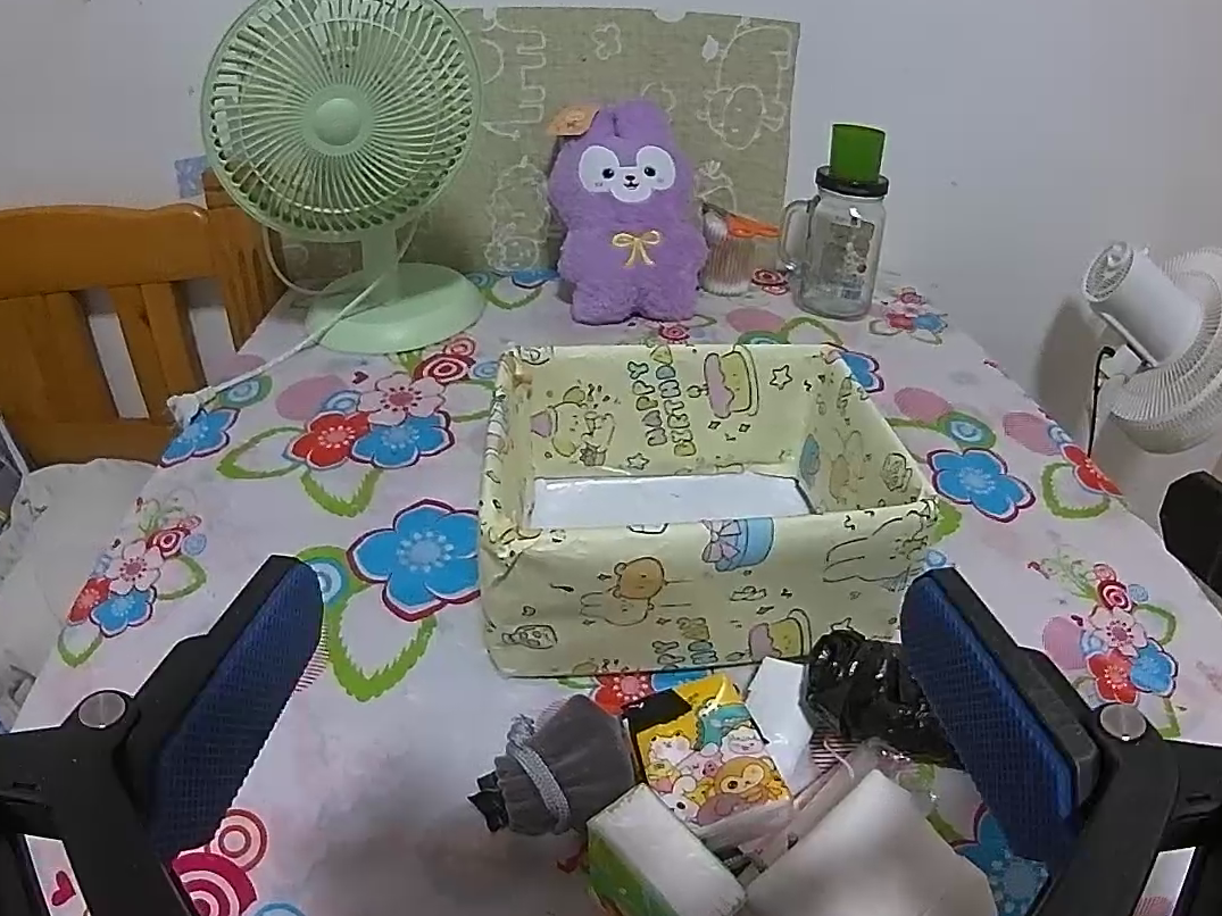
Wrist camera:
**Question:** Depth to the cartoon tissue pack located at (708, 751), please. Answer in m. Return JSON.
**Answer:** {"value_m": 0.239}

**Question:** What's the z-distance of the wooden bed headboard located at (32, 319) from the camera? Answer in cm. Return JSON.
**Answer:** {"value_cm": 67.3}

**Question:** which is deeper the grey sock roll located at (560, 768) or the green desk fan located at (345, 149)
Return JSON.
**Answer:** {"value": "green desk fan"}

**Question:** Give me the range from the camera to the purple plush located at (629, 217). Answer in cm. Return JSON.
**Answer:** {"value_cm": 62.0}

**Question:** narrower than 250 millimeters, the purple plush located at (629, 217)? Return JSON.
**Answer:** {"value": true}

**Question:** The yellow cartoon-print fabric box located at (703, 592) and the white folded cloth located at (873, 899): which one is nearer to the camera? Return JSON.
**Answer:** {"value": "white folded cloth"}

